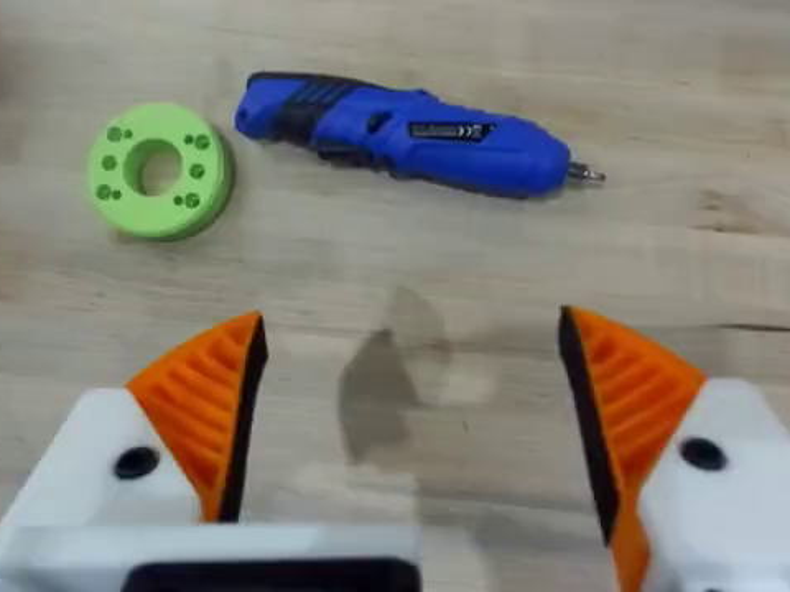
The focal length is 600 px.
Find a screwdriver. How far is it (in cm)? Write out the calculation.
Position in the image: (400, 134)
Opposite edges: (240, 101), (591, 169)
Apparent span = √((591 - 240)² + (169 - 101)²) = 358 px
Actual span ≈ 22.1 cm
Distance from the camera = focal length × actual span / apparent span = 600 × 22.1 / 358 = 37.0 cm
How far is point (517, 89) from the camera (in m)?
0.393
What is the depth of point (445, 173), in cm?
35.5
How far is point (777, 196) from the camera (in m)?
0.376
